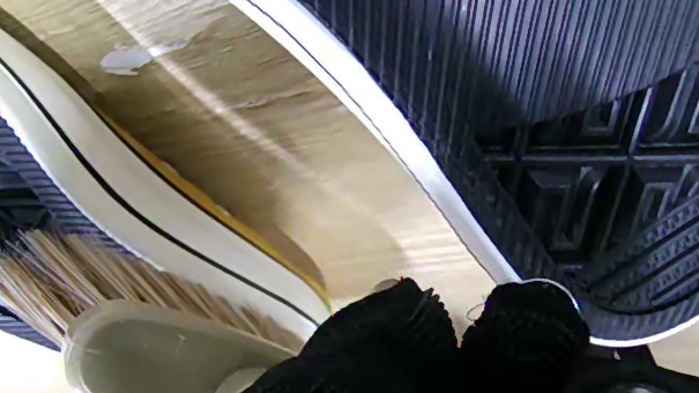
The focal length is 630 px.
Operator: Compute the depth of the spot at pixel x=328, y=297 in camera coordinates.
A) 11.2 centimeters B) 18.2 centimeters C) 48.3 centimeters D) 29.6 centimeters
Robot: D
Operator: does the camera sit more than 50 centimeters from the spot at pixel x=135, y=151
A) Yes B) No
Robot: B
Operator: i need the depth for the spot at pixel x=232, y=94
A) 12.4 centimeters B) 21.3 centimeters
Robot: B
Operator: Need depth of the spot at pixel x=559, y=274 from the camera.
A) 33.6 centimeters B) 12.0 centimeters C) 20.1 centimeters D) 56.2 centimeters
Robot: B
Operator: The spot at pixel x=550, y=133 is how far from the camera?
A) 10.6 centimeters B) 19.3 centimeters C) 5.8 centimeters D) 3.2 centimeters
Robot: A
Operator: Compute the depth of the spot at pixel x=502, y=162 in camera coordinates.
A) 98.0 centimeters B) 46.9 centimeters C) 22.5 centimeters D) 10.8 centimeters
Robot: D
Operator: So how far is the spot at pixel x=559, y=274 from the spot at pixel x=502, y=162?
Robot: 2.9 centimeters
